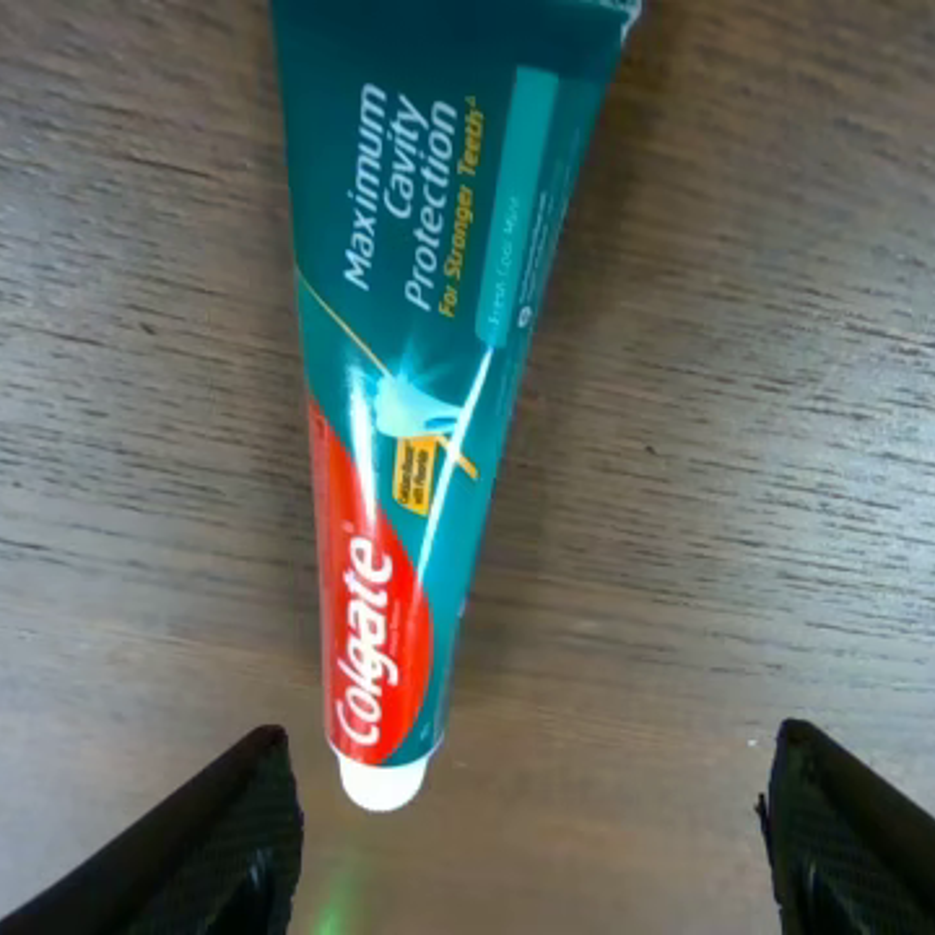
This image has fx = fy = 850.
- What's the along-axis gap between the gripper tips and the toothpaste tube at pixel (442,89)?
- 12 mm
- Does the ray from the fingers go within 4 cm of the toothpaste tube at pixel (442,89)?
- no
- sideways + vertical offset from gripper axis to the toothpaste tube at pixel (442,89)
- 8 mm to the left, 70 mm up
